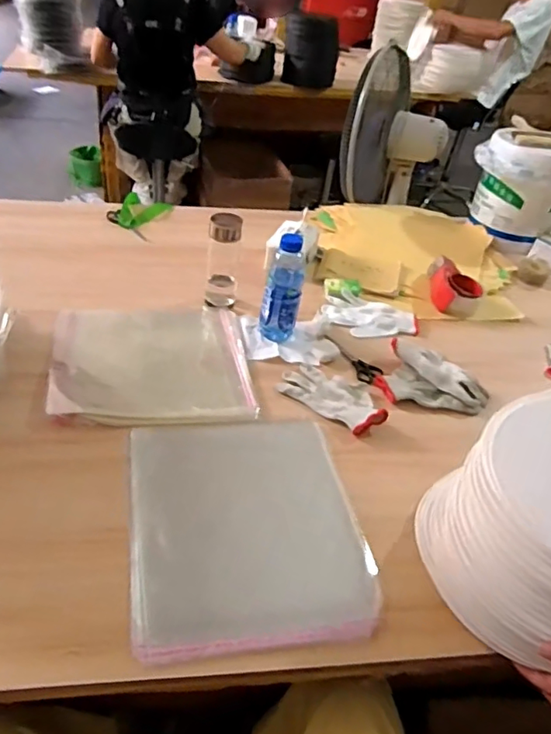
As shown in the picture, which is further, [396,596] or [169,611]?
[396,596]

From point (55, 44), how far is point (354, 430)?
8.058 feet

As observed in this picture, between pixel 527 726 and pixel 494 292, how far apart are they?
36.55 inches

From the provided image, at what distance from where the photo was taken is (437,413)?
918 mm

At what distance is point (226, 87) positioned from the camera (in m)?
2.39

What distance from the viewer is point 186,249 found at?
1239mm

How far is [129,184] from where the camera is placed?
2.48 m

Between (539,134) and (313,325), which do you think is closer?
(313,325)

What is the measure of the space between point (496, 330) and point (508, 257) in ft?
1.10

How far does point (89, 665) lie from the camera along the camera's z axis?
1.754 ft

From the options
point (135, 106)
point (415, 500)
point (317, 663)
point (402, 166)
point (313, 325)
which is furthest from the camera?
point (135, 106)

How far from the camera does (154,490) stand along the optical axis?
27.85 inches

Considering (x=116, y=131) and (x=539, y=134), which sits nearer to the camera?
(x=539, y=134)

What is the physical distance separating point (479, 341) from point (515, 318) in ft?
0.41

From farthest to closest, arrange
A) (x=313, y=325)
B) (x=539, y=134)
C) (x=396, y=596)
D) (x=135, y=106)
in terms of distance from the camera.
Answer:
(x=135, y=106) > (x=539, y=134) > (x=313, y=325) > (x=396, y=596)

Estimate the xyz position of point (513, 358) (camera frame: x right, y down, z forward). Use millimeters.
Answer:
(457, -15, 1071)

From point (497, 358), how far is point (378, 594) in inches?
23.09

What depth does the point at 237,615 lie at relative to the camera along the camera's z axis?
60.7cm

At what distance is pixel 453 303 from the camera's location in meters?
1.17

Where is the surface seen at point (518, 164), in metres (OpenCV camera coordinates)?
(0.563, -0.476, 1.303)

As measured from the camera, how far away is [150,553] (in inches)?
25.13

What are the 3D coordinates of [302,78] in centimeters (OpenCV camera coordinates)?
(11.5, -133.8, 248.8)

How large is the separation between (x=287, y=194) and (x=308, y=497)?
1.97 meters
